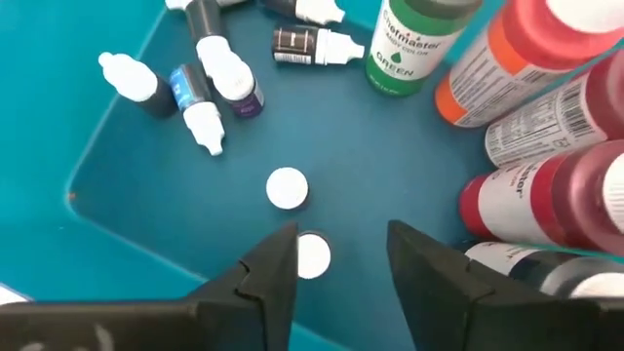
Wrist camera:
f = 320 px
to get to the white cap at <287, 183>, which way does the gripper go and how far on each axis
left 2.1 cm; up 0.9 cm; forward 2.1 cm
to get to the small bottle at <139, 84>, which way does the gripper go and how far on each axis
left 9.0 cm; up 4.5 cm; forward 5.4 cm
